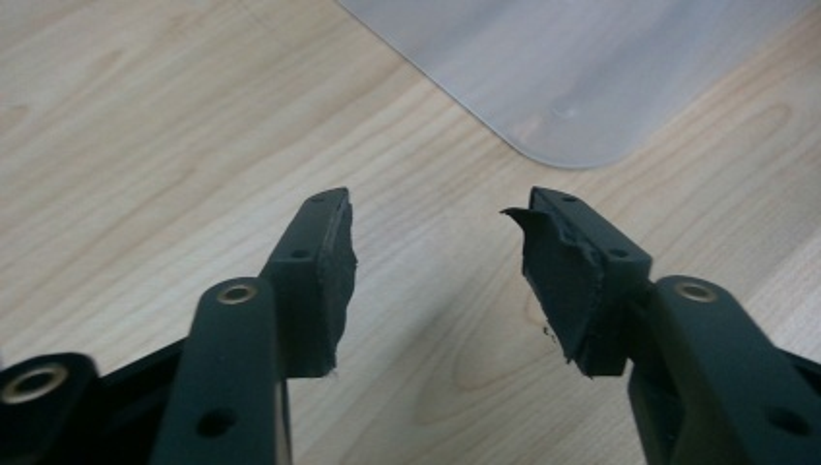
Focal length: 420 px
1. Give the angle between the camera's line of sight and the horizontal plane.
65°.
